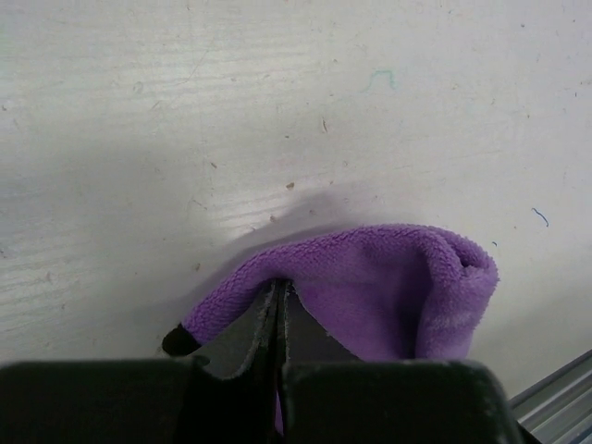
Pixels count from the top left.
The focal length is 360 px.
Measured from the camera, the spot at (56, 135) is eleven centimetres away.
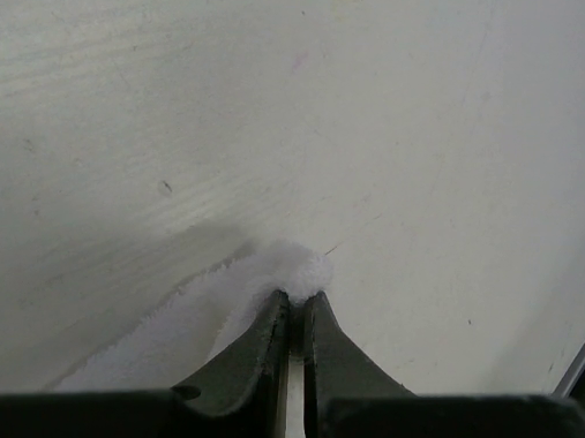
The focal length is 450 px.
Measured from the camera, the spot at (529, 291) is thirty-four centimetres away.
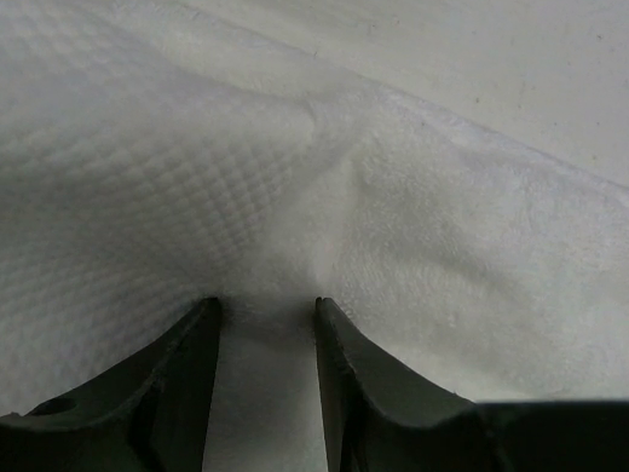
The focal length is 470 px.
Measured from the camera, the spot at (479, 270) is nineteen centimetres away.
